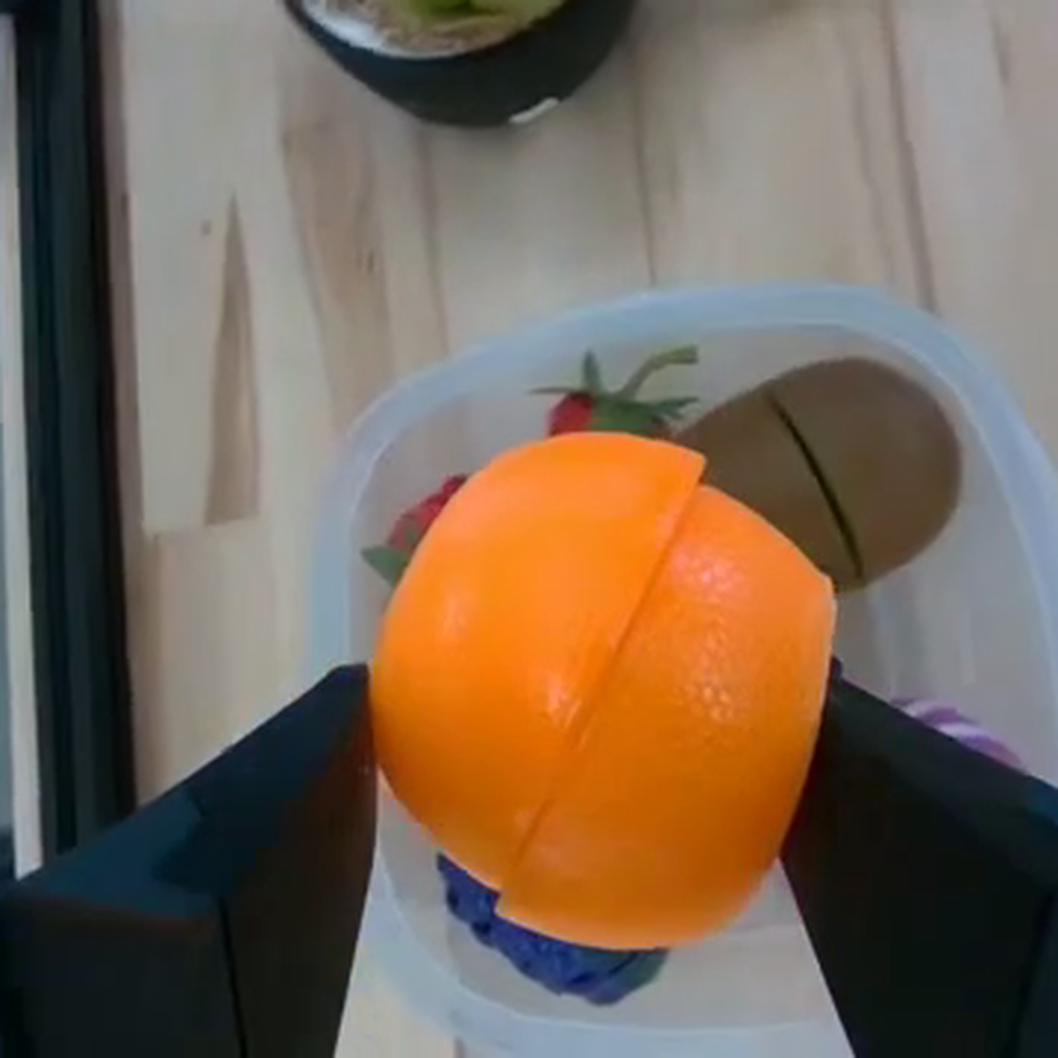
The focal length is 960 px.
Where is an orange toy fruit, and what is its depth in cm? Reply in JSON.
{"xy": [601, 662], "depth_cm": 8.3}
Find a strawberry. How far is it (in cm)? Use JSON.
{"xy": [595, 409], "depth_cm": 23.3}
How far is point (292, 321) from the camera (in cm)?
29.6
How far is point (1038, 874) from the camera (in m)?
0.06
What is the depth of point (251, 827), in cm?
6.8
